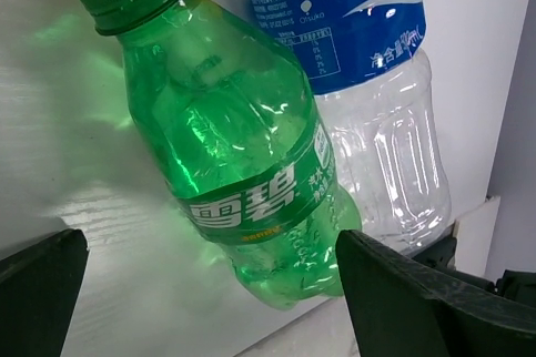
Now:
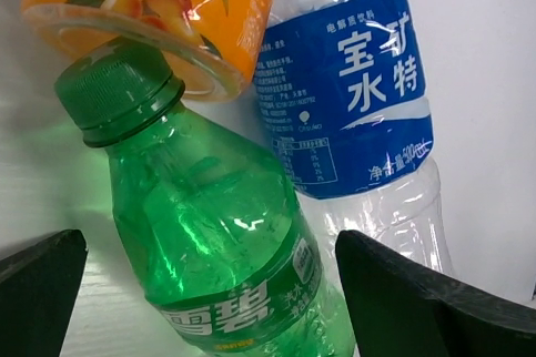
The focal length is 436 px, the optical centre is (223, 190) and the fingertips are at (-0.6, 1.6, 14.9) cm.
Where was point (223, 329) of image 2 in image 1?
[252, 218]
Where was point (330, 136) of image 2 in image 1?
[332, 26]
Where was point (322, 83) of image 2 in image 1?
out of view
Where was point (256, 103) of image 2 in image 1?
[249, 2]
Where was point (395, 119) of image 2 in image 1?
[394, 3]
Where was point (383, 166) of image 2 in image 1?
[384, 53]
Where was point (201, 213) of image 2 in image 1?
[228, 98]
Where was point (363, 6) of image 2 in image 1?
out of view
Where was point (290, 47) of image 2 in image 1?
out of view
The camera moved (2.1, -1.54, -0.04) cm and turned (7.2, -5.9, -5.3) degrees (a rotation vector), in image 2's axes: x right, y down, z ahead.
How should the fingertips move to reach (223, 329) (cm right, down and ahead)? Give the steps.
Match in image 1: (252, 218)
Lens distortion: small
Corrected for the turn = (252, 218) rotated by (-7.2, 5.9, 5.3) degrees = (293, 279)
Disparity in x = 293 - 223 = 70 px
Pixels from centre = 293 - 223 = 70 px
Depth = (focal length * move right - pixels from centre * move ahead) / disparity = (436 * 2.1 - 70 * (-0.04)) / 70 = (915.6 - (-2.8)) / 70 = 918.4 / 70 = 13.1 cm
Right of the camera = (x - centre x) * depth / focal length = (223 - 223) * 13.1 / 436 = 0.0 cm
Down from the camera = (y - centre y) * depth / focal length = (329 - 190) * 13.1 / 436 = 4.2 cm
Offset = (right, down, depth) - fingertips = (0.0, 4.2, 13.1) - (-0.6, 1.6, 14.9) = (0.6, 2.6, -1.8) cm
Between the fingers? maybe
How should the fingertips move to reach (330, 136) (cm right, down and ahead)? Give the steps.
Match in image 1: (332, 26)
Lens distortion: small
Corrected for the turn = (332, 26) rotated by (-7.2, 5.9, 5.3) degrees = (388, 94)
Disparity in x = 388 - 330 = 58 px
Pixels from centre = 388 - 223 = 165 px
Depth = (focal length * move right - pixels from centre * move ahead) / disparity = (436 * 2.1 - 165 * (-0.04)) / 58 = (915.6 - (-6.6)) / 58 = 922.2 / 58 = 15.9 cm
Right of the camera = (x - centre x) * depth / focal length = (330 - 223) * 15.9 / 436 = 3.9 cm
Down from the camera = (y - centre y) * depth / focal length = (136 - 190) * 15.9 / 436 = -2.0 cm
Offset = (right, down, depth) - fingertips = (3.9, -2.0, 15.9) - (-0.6, 1.6, 14.9) = (4.5, -3.6, 1.0) cm
Between the fingers? no
